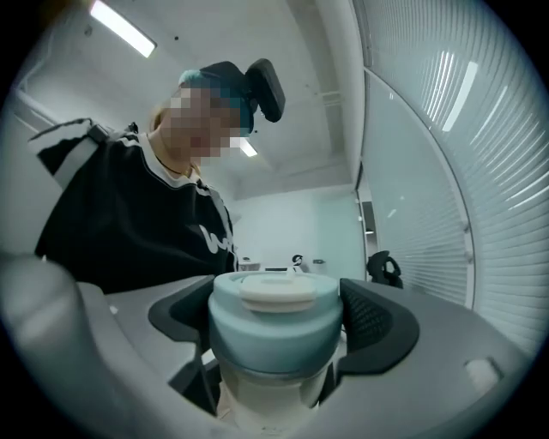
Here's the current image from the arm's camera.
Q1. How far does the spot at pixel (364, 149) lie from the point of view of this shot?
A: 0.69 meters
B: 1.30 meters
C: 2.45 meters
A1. B

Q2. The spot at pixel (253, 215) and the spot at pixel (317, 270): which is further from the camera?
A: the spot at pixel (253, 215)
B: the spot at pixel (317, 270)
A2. A

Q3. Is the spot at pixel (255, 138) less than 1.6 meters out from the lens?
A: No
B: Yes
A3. A

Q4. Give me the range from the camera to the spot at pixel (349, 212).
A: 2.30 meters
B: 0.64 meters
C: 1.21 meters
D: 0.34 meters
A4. A

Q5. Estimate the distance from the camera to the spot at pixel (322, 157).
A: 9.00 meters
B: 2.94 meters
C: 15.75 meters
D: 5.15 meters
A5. B

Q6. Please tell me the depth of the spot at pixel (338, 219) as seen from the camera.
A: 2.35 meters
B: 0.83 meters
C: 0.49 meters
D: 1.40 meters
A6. A

